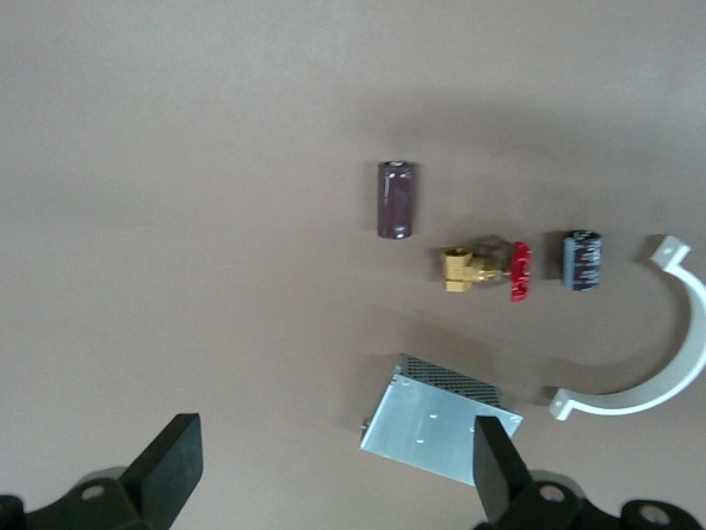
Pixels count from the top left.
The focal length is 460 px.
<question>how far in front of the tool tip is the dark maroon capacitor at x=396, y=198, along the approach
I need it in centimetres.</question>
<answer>22.5 cm.</answer>
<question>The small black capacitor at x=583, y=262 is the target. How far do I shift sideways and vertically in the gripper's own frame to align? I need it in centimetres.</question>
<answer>Aligning the claw with the small black capacitor at x=583, y=262 in the tool frame takes 19.2 cm to the right and 4.6 cm up.</answer>
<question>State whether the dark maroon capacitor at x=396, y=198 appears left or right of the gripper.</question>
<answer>Easy: right.</answer>
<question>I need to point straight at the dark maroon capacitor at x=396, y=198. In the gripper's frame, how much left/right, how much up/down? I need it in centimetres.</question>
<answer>The gripper should go 3.5 cm to the right and 9.8 cm up.</answer>
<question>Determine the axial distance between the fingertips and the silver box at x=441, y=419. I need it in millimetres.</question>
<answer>269 mm or so.</answer>
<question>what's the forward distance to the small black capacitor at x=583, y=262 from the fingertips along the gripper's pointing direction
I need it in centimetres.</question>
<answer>The small black capacitor at x=583, y=262: 22.7 cm.</answer>
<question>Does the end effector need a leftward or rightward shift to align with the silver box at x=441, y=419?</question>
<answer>That's right.</answer>
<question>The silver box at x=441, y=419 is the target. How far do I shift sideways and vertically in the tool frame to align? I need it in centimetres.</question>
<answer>The sideways and vertical offset from the gripper's axis to the silver box at x=441, y=419 is 8.2 cm to the right and 10.8 cm down.</answer>
